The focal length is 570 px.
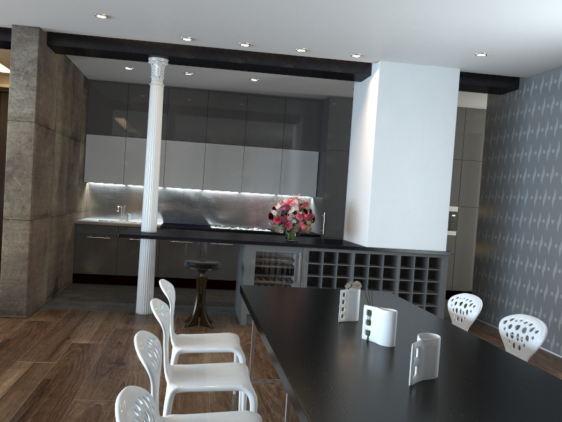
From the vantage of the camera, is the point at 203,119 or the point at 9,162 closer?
the point at 9,162

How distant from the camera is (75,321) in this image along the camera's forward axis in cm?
583

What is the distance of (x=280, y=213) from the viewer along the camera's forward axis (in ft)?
21.0

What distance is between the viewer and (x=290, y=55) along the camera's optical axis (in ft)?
21.1

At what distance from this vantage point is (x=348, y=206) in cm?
718

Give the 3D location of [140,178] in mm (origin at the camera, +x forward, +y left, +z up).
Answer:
(8542, 2138, 499)

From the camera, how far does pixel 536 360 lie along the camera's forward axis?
5580mm

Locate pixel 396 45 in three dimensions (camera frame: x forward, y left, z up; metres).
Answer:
(5.65, -1.14, 1.63)

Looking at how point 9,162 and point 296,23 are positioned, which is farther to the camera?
point 9,162

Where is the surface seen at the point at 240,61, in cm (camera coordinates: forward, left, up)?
(635, 45, 167)

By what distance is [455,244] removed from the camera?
29.2 ft

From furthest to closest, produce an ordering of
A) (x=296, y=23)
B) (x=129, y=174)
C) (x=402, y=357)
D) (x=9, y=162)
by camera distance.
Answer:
1. (x=129, y=174)
2. (x=9, y=162)
3. (x=296, y=23)
4. (x=402, y=357)

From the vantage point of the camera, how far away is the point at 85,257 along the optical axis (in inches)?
317

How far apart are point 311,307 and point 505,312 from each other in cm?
406

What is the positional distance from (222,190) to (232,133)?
2.89 feet

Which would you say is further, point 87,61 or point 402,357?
point 87,61

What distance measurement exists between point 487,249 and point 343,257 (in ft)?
6.61

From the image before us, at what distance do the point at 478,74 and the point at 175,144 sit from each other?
4.39 m

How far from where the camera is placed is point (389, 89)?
6.33 metres

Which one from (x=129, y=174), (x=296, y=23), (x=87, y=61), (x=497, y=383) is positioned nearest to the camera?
(x=497, y=383)

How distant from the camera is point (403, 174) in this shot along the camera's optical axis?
21.0 ft

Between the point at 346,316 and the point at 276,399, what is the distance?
1083mm

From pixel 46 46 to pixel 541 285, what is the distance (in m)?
5.90
